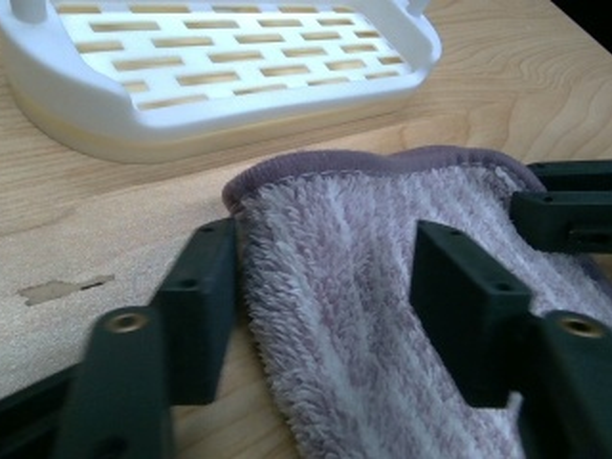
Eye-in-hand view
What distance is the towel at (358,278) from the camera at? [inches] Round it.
4 in

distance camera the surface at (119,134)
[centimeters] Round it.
11 cm

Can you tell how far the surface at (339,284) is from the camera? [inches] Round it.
4 in

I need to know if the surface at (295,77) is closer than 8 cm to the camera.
no

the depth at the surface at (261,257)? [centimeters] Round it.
9 cm

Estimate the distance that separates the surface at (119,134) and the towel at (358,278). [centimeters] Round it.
7 cm

